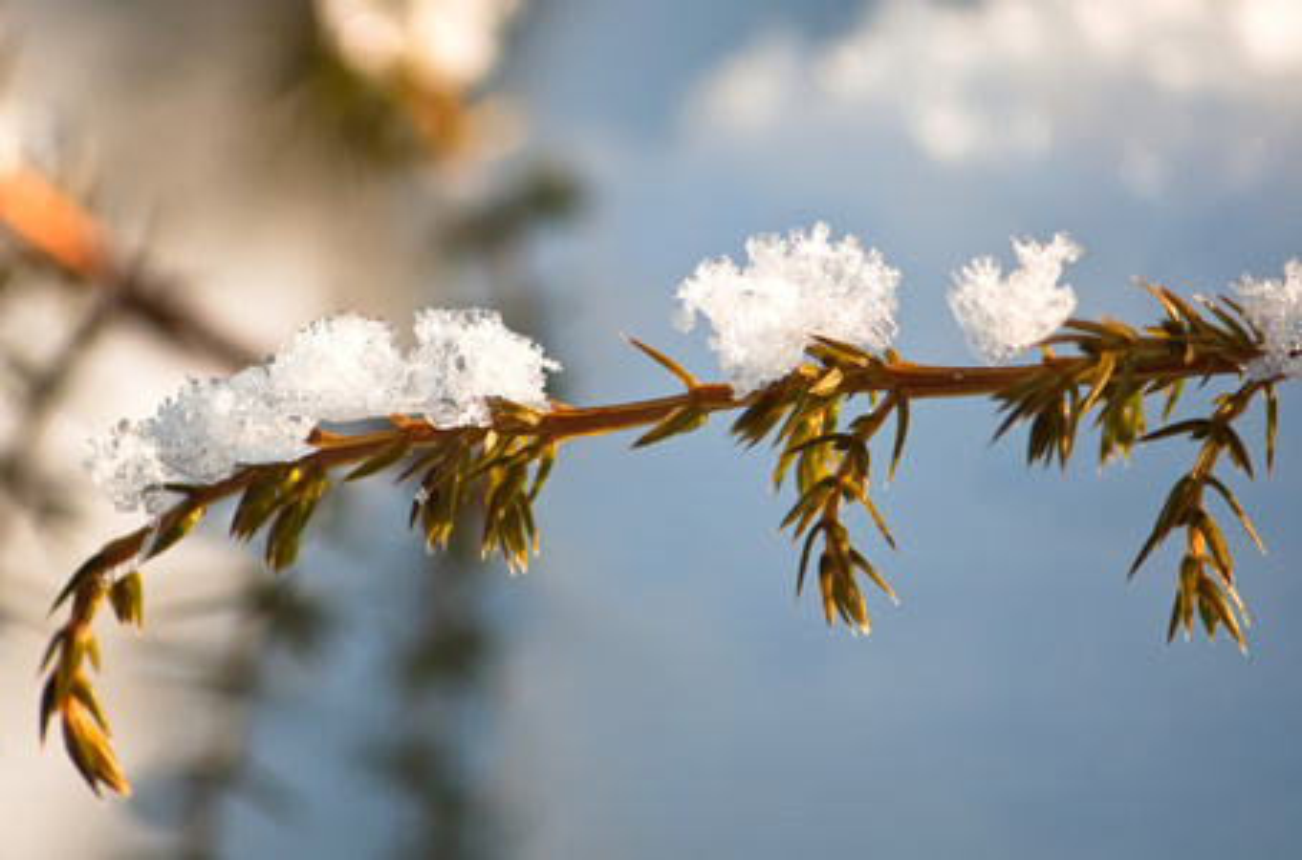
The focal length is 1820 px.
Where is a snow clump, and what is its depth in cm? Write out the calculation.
Position in the image: (322, 391)
Endpoints: (87, 465), (534, 345)
Apparent span = sqrt((534 - 87)^2 + (465 - 345)^2) = 463 px
True span ≈ 3.1 cm
Depth = focal length * true span / apparent span = 1820 * 3.1 / 463 = 12.2 cm
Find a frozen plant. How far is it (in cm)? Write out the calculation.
Position in the image: (772, 388)
Endpoints: (110, 491), (1297, 345)
Apparent span = sqrt((1297 - 110)^2 + (491 - 345)^2) = 1196 px
True span ≈ 8.0 cm
Depth = focal length * true span / apparent span = 1820 * 8.0 / 1196 = 12.2 cm
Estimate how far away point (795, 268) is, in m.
0.125
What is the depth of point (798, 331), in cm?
12.1
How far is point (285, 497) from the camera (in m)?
0.119
